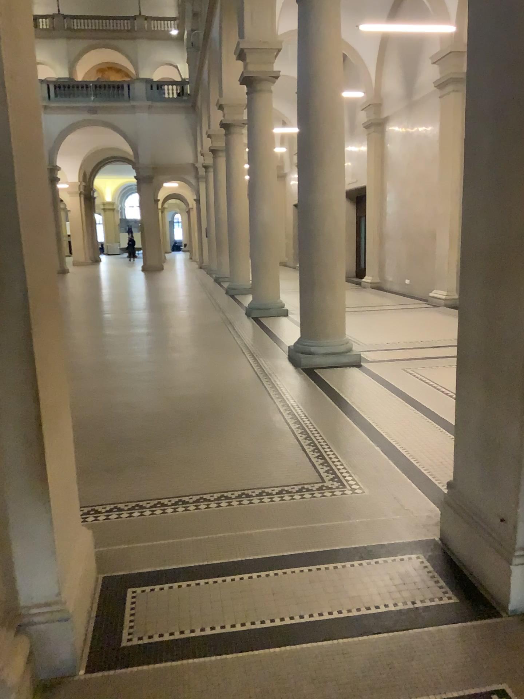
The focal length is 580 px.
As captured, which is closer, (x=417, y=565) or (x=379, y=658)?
(x=379, y=658)

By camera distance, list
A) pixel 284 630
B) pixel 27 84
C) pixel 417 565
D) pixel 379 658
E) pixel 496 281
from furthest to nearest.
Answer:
1. pixel 417 565
2. pixel 496 281
3. pixel 284 630
4. pixel 379 658
5. pixel 27 84

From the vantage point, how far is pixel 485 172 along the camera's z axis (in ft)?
7.64

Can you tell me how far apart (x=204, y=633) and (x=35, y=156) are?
182 cm

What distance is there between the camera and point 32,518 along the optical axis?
2.02 metres

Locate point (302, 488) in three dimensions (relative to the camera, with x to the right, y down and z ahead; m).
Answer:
(0.25, 0.88, 3.48)

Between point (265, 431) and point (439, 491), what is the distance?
1485 mm

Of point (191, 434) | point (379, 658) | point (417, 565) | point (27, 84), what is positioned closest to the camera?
point (27, 84)

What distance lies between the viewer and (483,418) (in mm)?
2498

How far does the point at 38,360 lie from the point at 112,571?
1182 mm

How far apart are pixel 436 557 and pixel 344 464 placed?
3.81 feet

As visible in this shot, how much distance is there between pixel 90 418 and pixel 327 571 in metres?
2.77

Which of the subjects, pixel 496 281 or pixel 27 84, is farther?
pixel 496 281

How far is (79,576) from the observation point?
220cm

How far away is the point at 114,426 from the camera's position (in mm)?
4613

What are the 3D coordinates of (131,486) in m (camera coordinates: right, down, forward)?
(-0.80, 0.89, 3.57)

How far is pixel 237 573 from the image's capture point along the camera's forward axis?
2.60 metres

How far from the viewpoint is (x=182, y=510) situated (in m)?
3.24

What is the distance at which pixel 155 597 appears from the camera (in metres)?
2.44

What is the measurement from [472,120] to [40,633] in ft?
8.26

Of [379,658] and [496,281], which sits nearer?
[379,658]

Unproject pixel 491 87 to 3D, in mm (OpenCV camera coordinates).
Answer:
(888, -980, 2236)

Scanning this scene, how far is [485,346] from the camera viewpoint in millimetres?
2471
